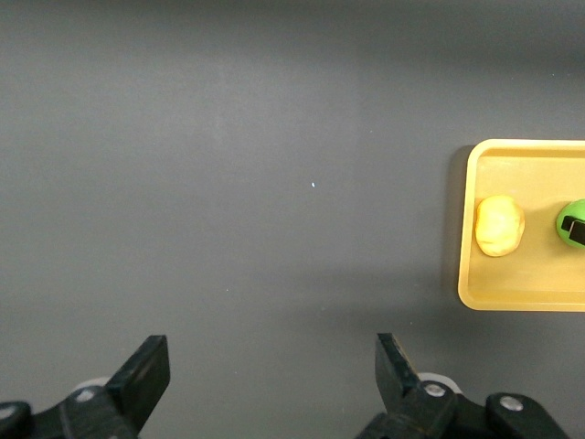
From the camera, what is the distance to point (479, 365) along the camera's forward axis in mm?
597

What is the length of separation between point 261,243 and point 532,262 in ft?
1.443

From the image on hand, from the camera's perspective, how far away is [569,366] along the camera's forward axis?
0.596 metres

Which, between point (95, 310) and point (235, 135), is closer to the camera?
point (235, 135)

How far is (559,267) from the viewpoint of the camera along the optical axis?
570mm

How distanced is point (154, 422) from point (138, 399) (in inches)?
23.83

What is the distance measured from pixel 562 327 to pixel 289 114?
57.2 cm

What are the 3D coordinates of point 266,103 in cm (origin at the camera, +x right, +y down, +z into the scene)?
(-4.5, -18.5, 54.6)

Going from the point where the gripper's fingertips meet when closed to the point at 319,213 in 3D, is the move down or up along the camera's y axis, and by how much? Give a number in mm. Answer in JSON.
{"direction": "up", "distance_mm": 78}

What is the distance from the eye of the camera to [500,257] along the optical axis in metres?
0.570

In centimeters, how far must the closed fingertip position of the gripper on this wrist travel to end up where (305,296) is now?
42.6

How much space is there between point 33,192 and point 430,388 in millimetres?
661

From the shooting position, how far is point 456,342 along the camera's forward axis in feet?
1.944

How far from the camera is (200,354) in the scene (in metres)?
0.600

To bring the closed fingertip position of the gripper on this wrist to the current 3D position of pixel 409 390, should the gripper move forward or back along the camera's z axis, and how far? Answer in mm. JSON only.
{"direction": "back", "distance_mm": 52}

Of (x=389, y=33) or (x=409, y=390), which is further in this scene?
(x=389, y=33)

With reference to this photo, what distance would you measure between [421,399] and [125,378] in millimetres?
94

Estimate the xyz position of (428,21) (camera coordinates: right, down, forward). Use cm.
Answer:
(20.0, -30.4, 52.8)

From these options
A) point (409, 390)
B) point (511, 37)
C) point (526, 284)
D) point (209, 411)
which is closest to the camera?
point (409, 390)

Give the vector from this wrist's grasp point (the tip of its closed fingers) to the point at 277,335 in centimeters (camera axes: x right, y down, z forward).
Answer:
(-2.0, 12.5, 43.0)

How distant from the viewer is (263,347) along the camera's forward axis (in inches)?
23.52

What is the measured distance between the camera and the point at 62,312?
593mm

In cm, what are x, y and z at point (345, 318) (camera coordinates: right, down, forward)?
(8.3, 15.8, 58.9)

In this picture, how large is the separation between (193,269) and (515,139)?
553 mm

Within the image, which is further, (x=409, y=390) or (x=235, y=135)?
(x=235, y=135)

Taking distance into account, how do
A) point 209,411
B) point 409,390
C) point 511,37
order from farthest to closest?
point 209,411 > point 511,37 > point 409,390

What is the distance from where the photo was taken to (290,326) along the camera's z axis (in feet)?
1.942
